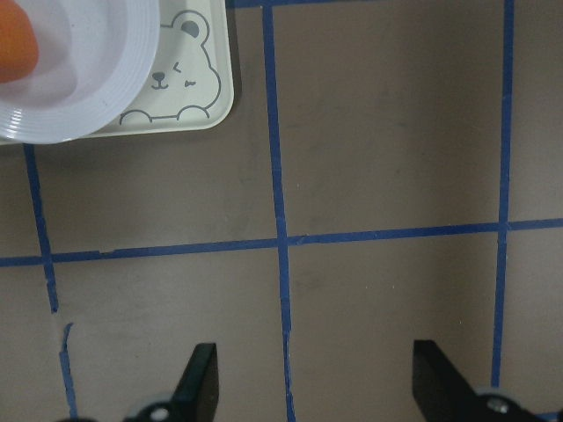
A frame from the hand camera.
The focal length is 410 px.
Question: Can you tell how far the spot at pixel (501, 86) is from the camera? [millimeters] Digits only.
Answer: 406

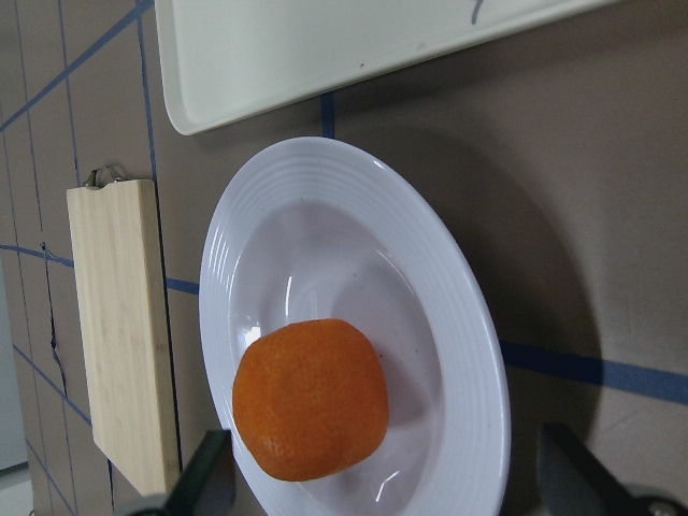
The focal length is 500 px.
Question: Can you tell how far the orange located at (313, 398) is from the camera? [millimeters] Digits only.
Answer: 205

